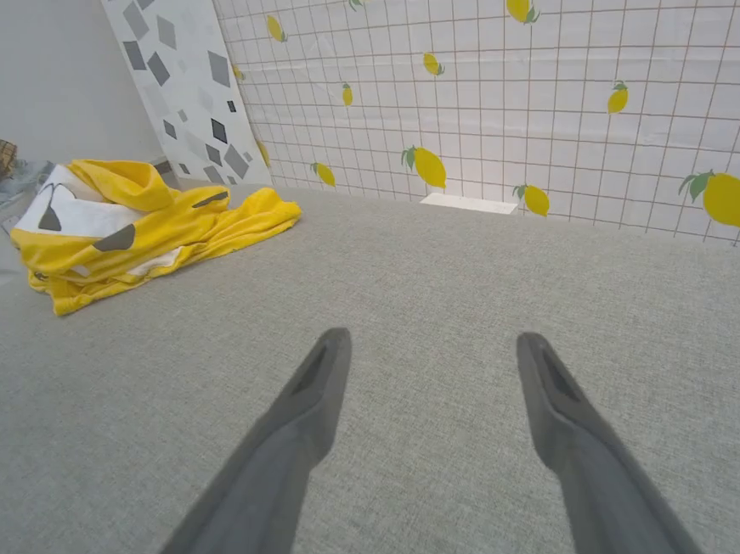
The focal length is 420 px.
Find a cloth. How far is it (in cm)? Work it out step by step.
Position in the image: (98, 247)
Opposite edges: (132, 162), (173, 269)
Span in pixels = √((173 − 132)² + (269 − 162)²) = 115 px
Physical span ≈ 8.9 cm
Depth = focal length × physical span ÷ span in pixels = 420 × 8.9 ÷ 115 = 32.5 cm
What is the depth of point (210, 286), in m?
0.320
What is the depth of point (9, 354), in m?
0.290
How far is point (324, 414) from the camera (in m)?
0.085
